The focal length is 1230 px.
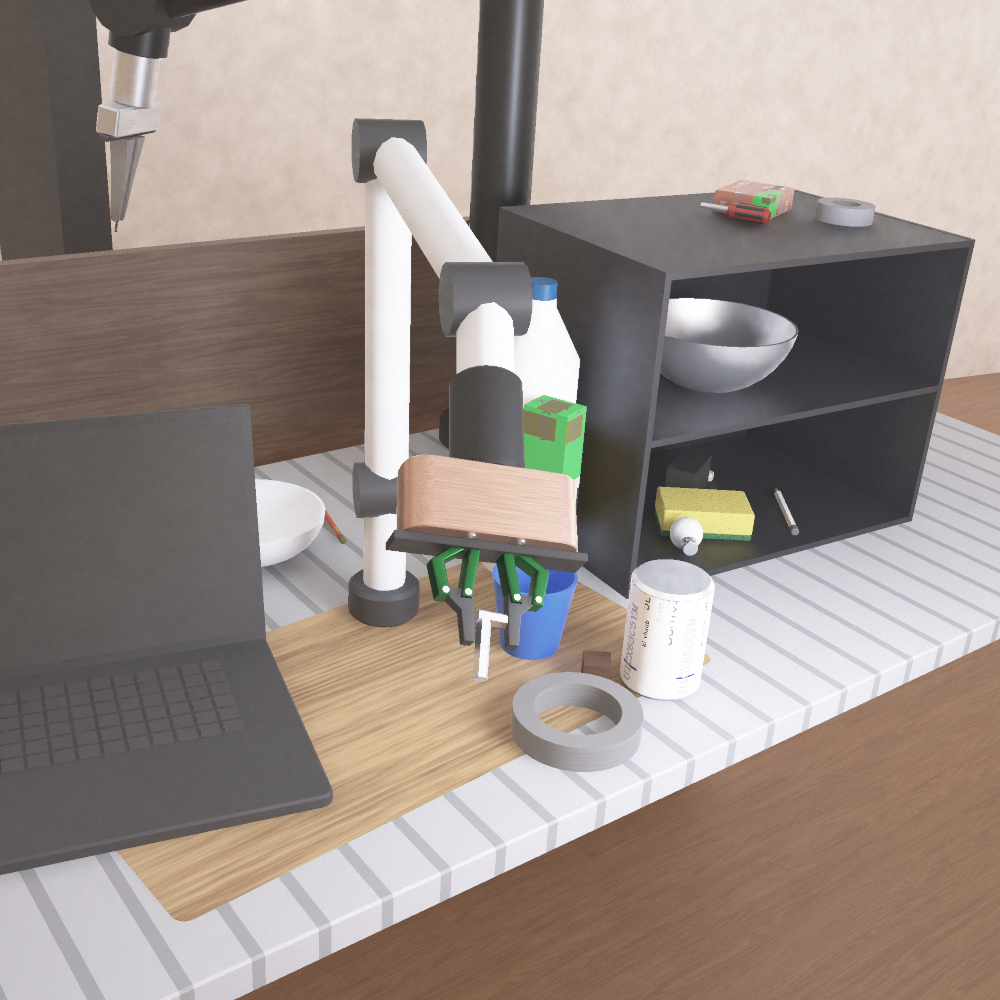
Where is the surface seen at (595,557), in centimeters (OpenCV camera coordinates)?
(10.2, 6.1, 131.0)

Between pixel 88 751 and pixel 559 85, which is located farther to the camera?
pixel 559 85

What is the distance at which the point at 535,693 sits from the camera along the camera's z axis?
3.489 ft

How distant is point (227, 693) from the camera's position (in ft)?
3.46

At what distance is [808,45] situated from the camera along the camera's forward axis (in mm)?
3941

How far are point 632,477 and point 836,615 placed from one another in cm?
26.2

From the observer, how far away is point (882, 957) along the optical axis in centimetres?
203.8

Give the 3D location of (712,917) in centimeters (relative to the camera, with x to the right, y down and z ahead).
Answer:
(36.4, 71.5, 209.7)

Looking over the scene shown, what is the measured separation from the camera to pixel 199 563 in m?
1.10

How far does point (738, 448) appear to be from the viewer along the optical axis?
1.66 meters

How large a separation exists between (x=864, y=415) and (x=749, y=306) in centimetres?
22.5

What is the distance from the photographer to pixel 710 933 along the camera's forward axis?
6.769 feet

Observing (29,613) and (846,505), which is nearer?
(29,613)

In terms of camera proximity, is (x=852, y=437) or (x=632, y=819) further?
(x=632, y=819)

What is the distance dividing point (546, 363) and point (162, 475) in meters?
0.38

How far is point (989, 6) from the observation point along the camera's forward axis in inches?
165.26

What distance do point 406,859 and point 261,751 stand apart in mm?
162
